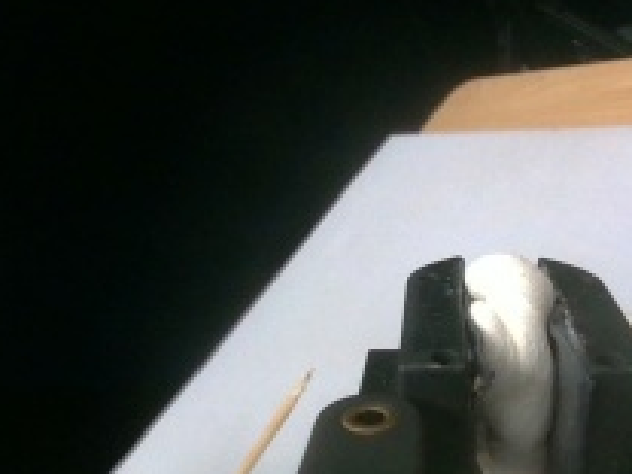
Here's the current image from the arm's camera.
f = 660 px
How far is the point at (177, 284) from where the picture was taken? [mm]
1045 mm
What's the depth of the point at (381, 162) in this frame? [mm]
595 mm
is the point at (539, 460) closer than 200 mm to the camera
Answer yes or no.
Yes
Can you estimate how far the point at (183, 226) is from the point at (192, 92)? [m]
0.202 m
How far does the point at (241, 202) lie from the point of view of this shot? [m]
1.090 m
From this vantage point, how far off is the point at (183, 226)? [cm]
104.9 cm
